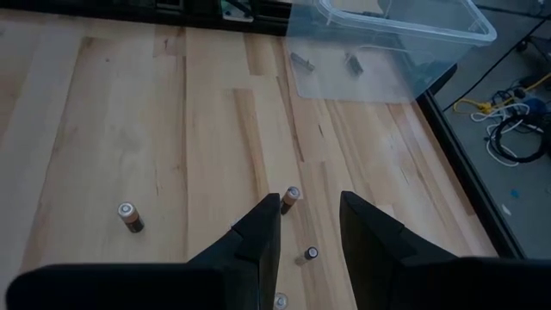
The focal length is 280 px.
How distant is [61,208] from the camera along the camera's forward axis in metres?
0.270

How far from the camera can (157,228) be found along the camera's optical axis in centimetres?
28.2

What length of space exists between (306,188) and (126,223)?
197 millimetres

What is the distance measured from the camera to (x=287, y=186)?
0.342 metres

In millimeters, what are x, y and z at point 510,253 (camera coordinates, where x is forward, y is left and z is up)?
(352, -295, -123)

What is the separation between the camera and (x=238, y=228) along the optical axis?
0.075 m

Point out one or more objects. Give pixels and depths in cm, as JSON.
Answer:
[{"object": "upright battery", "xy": [291, 198], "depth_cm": 28.4}]

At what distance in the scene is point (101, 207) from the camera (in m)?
0.280

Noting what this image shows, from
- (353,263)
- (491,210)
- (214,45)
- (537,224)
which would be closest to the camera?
(353,263)

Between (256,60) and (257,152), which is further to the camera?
(256,60)

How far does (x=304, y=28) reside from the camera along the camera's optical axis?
380mm

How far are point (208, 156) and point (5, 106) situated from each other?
0.753 ft

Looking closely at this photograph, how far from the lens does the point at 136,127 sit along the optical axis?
0.335 m

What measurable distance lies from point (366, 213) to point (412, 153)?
15.04 inches

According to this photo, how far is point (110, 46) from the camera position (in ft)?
1.285

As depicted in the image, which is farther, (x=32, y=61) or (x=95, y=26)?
(x=95, y=26)

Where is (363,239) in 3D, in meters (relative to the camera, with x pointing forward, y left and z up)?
(0.078, -0.024, -0.023)

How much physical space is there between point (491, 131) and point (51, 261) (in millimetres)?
2307
